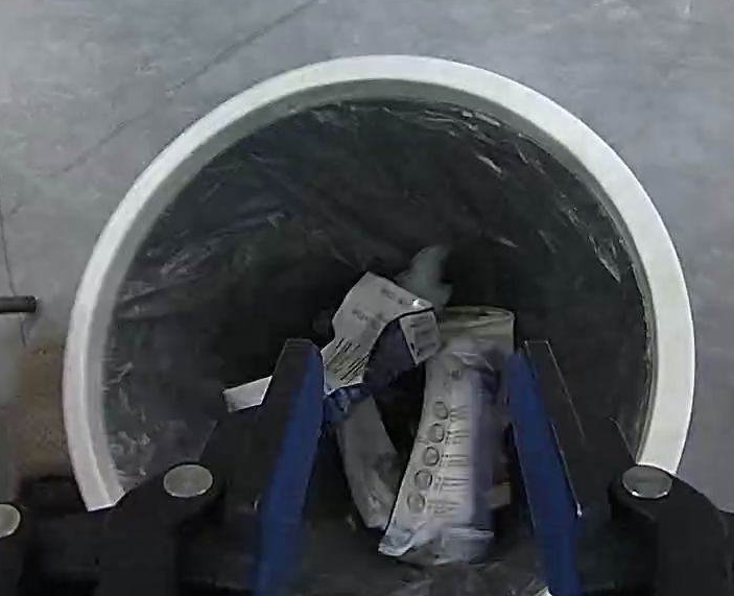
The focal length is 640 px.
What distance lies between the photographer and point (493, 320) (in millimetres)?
352

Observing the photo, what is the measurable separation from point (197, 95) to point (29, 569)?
2.026 ft

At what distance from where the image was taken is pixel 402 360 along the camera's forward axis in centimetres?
33.7

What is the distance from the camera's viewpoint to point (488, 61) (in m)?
0.538

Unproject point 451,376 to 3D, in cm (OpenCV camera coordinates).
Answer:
(4.4, 4.2, 34.0)

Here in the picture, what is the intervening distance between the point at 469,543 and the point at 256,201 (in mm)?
195

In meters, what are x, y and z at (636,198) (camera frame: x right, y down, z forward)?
(0.093, -0.032, 0.207)

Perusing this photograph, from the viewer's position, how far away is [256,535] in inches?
3.13

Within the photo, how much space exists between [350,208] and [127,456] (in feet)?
0.547

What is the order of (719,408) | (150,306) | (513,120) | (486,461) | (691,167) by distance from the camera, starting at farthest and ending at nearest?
(691,167) → (719,408) → (486,461) → (150,306) → (513,120)

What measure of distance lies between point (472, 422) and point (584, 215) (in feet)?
0.431

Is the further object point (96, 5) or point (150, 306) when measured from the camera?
point (96, 5)

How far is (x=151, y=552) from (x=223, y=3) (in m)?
0.704

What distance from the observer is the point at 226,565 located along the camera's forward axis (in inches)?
2.94

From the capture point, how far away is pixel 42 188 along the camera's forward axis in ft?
2.154

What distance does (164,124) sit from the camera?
0.625m

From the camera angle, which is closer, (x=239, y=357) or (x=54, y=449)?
(x=239, y=357)

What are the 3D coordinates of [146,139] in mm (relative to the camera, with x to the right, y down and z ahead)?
(-231, -158, 628)

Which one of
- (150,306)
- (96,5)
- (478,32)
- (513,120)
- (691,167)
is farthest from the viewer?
(96,5)

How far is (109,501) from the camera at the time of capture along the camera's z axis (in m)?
0.230

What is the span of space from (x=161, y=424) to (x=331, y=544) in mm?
113

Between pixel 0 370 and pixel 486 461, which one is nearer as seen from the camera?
pixel 486 461

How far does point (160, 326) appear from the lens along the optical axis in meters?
0.289
